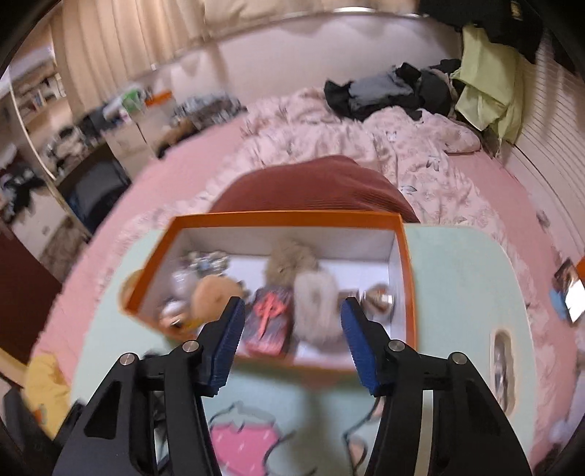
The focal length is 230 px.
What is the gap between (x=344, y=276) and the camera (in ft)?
0.65

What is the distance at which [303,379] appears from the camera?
0.15 metres

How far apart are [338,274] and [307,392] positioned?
0.352 feet

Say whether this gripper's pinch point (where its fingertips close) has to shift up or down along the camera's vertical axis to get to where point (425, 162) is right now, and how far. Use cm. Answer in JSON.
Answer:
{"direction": "up", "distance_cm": 25.4}

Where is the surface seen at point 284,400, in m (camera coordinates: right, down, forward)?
(-0.005, 0.117, 0.139)

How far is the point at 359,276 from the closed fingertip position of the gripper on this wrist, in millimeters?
90

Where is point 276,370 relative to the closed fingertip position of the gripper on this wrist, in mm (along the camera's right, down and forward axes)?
(-12, 63, 28)

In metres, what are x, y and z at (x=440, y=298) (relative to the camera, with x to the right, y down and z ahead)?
(0.142, 0.050, 0.173)

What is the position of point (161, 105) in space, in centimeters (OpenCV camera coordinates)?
(-73.2, -78.8, 93.0)

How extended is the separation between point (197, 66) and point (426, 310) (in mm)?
1296

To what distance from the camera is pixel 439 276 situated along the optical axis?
7.34 inches

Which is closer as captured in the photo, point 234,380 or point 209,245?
point 234,380

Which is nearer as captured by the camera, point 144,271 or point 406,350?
point 406,350

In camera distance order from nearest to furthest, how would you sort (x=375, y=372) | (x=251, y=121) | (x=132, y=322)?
(x=375, y=372) < (x=132, y=322) < (x=251, y=121)

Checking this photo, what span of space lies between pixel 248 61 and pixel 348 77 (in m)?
0.50

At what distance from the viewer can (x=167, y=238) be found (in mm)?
207

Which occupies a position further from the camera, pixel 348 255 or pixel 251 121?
pixel 251 121

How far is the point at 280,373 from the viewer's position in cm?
15.5

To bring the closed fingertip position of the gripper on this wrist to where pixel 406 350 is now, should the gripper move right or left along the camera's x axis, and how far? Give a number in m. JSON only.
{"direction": "right", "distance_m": 0.042}

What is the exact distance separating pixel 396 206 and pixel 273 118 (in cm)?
73.7

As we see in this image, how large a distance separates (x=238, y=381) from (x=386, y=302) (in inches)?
5.31

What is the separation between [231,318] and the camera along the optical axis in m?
0.09

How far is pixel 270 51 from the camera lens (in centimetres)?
77.9

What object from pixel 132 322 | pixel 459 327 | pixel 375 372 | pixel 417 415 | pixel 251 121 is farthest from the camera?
pixel 251 121

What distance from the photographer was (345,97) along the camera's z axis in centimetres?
75.9

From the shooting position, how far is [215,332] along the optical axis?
0.267 feet

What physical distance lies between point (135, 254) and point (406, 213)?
38.0 centimetres
